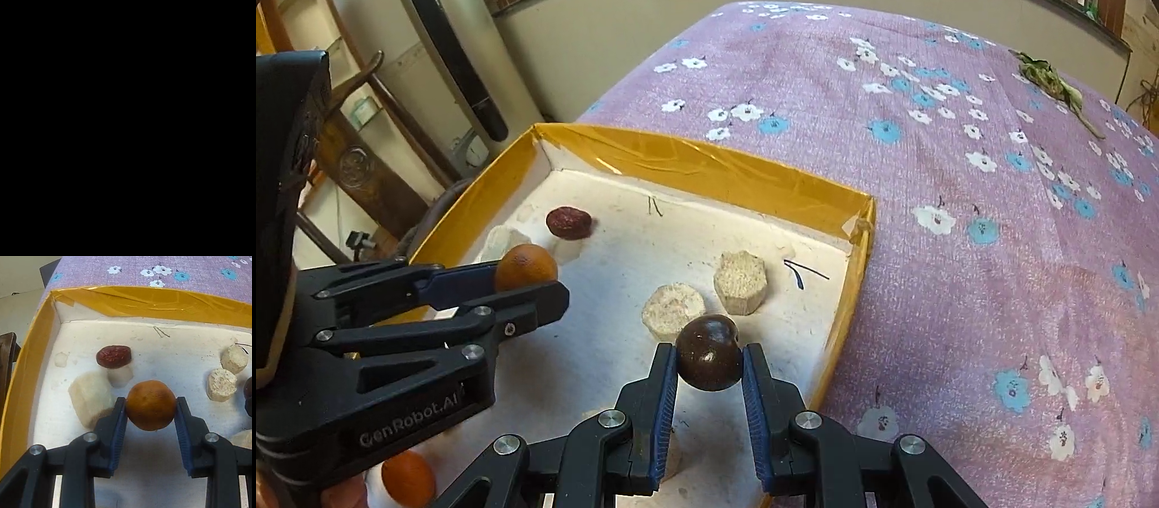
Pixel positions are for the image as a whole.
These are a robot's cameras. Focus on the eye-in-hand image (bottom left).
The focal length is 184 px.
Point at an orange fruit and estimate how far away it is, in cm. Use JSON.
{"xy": [150, 405], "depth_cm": 10.1}
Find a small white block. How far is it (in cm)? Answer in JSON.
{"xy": [119, 376], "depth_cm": 15.4}
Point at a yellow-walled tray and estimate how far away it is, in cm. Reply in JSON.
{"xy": [158, 301], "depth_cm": 16.5}
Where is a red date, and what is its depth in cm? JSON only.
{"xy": [113, 356], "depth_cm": 14.7}
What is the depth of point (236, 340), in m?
0.19
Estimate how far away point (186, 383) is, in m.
0.16
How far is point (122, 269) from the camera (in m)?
0.24
